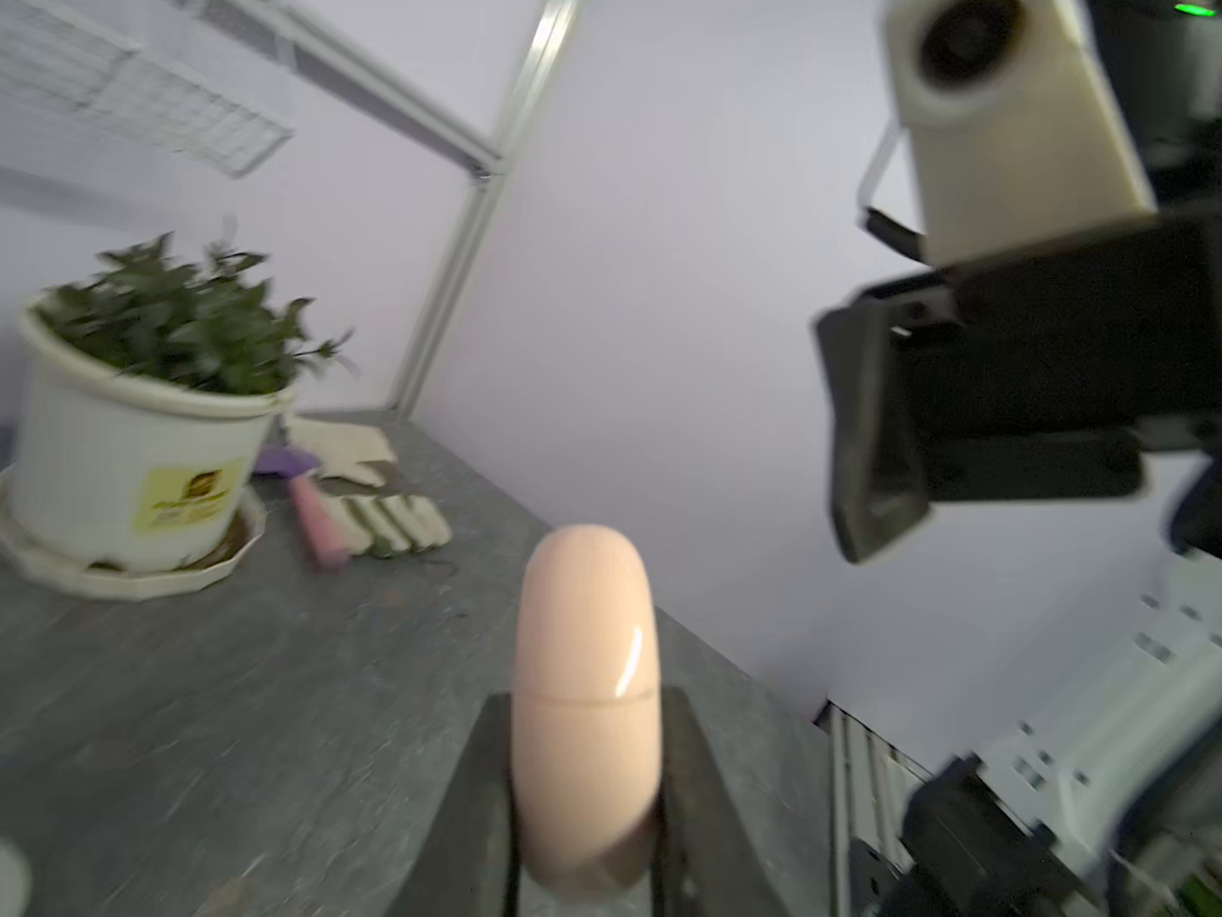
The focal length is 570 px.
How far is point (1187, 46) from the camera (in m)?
0.154
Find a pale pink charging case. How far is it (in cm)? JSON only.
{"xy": [587, 717], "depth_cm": 6.9}
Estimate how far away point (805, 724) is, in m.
0.620
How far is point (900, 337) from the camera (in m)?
0.162
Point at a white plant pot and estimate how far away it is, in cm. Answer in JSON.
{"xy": [134, 455], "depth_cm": 35.4}
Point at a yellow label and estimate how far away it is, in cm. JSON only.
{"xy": [185, 494], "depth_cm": 38.4}
